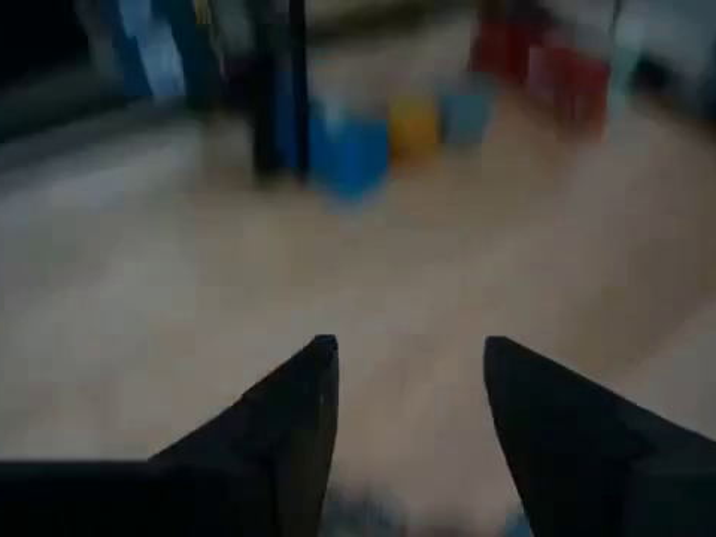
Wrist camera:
closest between the spot at pixel (x=594, y=457) and the spot at pixel (x=564, y=46) ... The spot at pixel (x=594, y=457)
depth to the spot at pixel (x=676, y=102) ... 548 mm
the spot at pixel (x=251, y=439) distance from viewpoint ... 61 mm
distance from camera to the spot at pixel (x=476, y=278) ... 369 mm
depth of the spot at pixel (x=631, y=384) ... 314 mm
